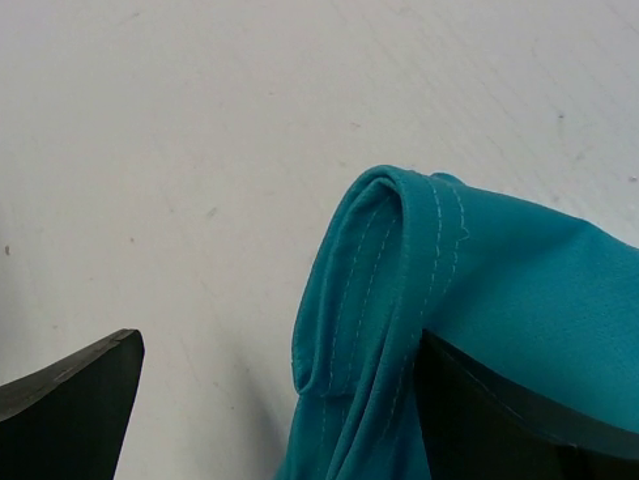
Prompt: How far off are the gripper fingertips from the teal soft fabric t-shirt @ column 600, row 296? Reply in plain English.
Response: The gap between the jaw tips and the teal soft fabric t-shirt @ column 600, row 296 is about 10.0 centimeters.

